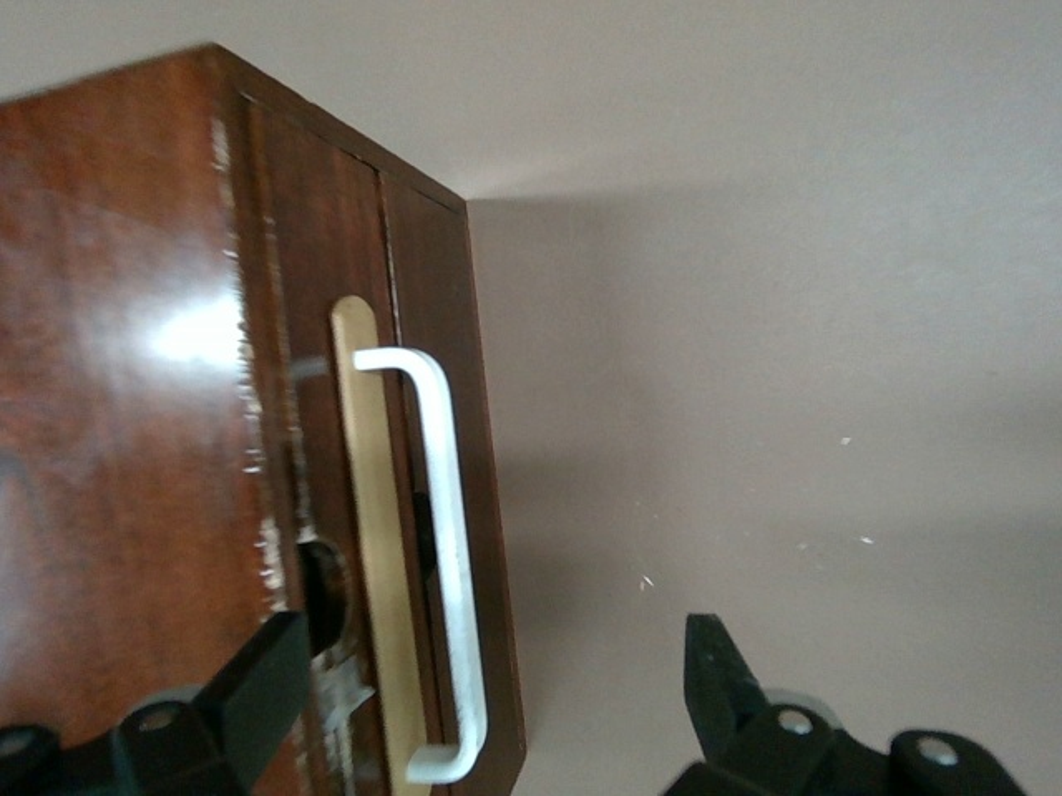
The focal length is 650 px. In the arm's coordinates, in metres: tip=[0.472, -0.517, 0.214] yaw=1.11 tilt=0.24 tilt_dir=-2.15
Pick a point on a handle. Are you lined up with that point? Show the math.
Handle: at (445, 549)
Where the gripper would land: (609, 488)
Gap right in the image: about -0.040 m
Gap up in the image: about 0.005 m (as if seen from straight overhead; perspective puts the point's pixel below the landing spot)
Image right, in the arm's axes = (cos(yaw), sin(yaw)) = (cos(1.11), sin(1.11)) = (0.445, 0.896)
Image up, in the arm's axes = (-sin(yaw), cos(yaw)) = (-0.896, 0.445)
Move = gap right * image right + gap up * image up = -0.040 * (0.445, 0.896) + 0.005 * (-0.896, 0.445) = (-0.022, -0.034) m
New position = tip + move = (0.472, -0.517) + (-0.022, -0.034) = (0.450, -0.551) m
Length of the move = sqrt((-0.022)^2 + (-0.034)^2) = 0.040 m
Lined up (within 0.02 m)? 0.040 >= 0.02, so no
